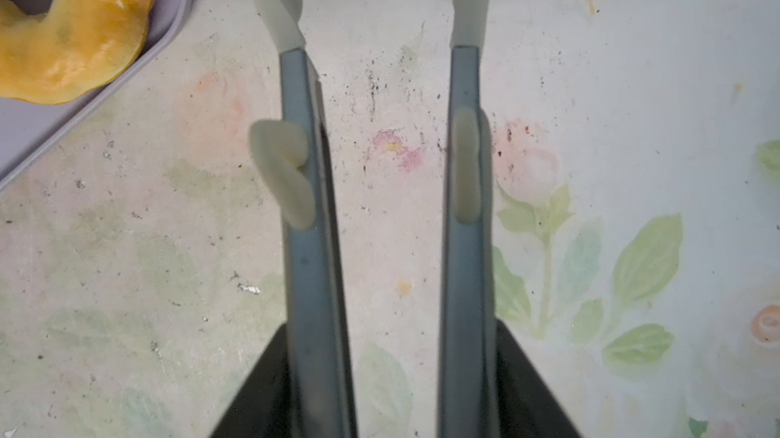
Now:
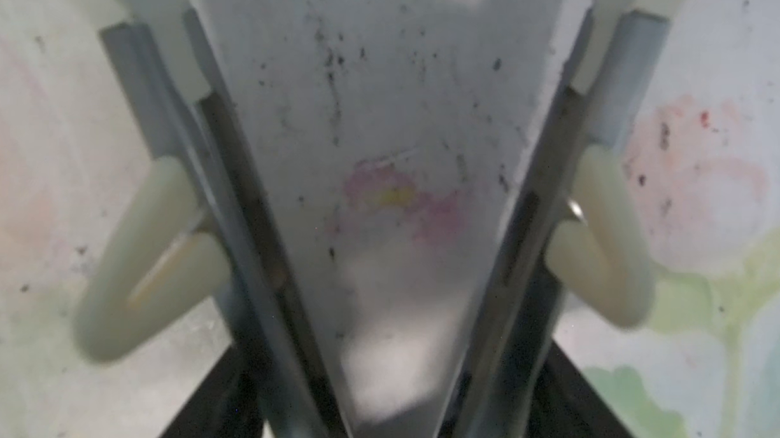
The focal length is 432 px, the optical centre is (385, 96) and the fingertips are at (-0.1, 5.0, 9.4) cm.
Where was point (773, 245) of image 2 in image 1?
[563, 194]
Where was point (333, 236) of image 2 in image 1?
[366, 161]
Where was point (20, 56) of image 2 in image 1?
[260, 73]
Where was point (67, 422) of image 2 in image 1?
[242, 231]
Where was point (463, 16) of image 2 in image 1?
[426, 75]
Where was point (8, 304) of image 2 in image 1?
[232, 172]
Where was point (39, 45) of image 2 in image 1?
[268, 70]
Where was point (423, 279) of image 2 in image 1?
[402, 186]
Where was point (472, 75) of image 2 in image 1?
[428, 99]
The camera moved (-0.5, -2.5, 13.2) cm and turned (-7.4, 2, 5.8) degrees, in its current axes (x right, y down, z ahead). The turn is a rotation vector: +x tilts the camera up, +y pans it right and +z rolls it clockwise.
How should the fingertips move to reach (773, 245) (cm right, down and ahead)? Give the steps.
Same point in image 1: (563, 194)
Lens distortion: small
Corrected for the turn = (563, 194) rotated by (7.4, -2, -5.8) degrees = (549, 119)
Shift in x = 549 - 773 = -224 px
Pixels from centre = 549 - 385 = 164 px
Depth = (focal length * move right - pixels from centre * move ahead) / shift = (432 * (-0.5) - 164 * 13.2) / (-224) = (-216 - 2164.8) / (-224) = -2380.8 / (-224) = 10.6 cm
Right of the camera ≈ 9.6 cm
Down from the camera ≈ 3.4 cm
From the fingertips = (right, down, depth) - fingertips = (9.6, 3.4, 10.6) - (-0.1, 5.0, 9.4) = (9.7, -1.6, 1.2) cm
Between the fingers? no
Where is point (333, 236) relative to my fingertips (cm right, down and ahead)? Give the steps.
Same point in image 1: (366, 161)
Lens distortion: small
Corrected for the turn = (366, 161) rotated by (7.4, -2, -5.8) degrees = (355, 107)
Shift in y = 107 - 236 = -129 px
Pixels from centre = 107 - 96 = 11 px
Depth = (focal length * move down - pixels from centre * move ahead) / shift = (432 * (-2.5) - 11 * 13.2) / (-129) = (-1080 - 145.2) / (-129) = -1225.2 / (-129) = 9.5 cm
Right of the camera ≈ -1.1 cm
Down from the camera ≈ 2.9 cm
From the fingertips = (right, down, depth) - fingertips = (-1.1, 2.9, 9.5) - (-0.1, 5.0, 9.4) = (-1.0, -2.1, 0.1) cm
Between the fingers? no
